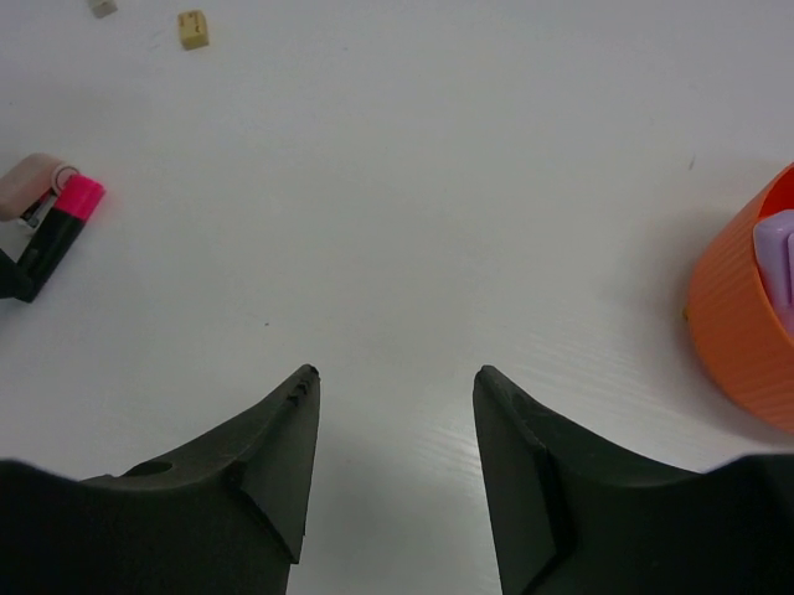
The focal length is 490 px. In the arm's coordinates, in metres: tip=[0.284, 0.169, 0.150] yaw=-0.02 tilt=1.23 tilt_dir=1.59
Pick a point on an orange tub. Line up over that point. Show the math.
Orange tub: at (742, 343)
Spot straight below the gripper: (426, 438)
Gap right in the image ≈ 0.165 m
Gap up in the image ≈ 0.037 m
Image right, in the arm's axes = (cos(yaw), sin(yaw)) = (cos(-0.02), sin(-0.02)) = (1.000, -0.020)
Image up, in the arm's axes = (-sin(yaw), cos(yaw)) = (0.020, 1.000)
Move = gap right * image right + gap up * image up = 0.165 * (1.000, -0.020) + 0.037 * (0.020, 1.000) = (0.166, 0.034) m
Target = tip + move = (0.284, 0.169) + (0.166, 0.034) = (0.450, 0.203) m
Distance to move = sqrt(0.166^2 + 0.034^2) = 0.169 m
Lined up before moving (within 0.02 m)? 0.169 >= 0.02, so no
